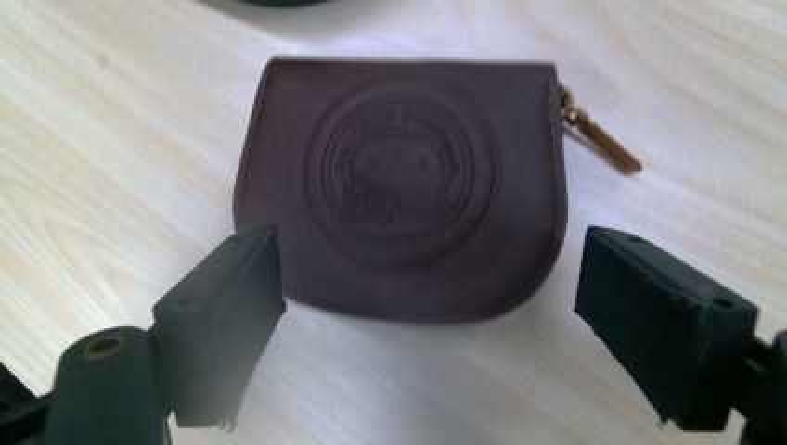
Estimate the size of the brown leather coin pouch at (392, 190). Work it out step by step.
Physical size ~ 10.6 cm
Opposite edges: (236, 189), (565, 193)
Size in the image = sqrt((565 - 236)**2 + (193 - 189)**2) = 329 px
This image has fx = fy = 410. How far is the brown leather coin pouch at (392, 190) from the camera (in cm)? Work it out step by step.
Distance = focal length * physical size / size in the image = 410 * 10.6 / 329 = 13.2 cm
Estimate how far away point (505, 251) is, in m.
0.12
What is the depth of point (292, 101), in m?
0.14
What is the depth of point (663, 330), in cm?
7.1
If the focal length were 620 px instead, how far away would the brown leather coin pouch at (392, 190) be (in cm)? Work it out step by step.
Distance = focal length * physical size / size in the image = 620 * 10.6 / 329 = 20.0 cm
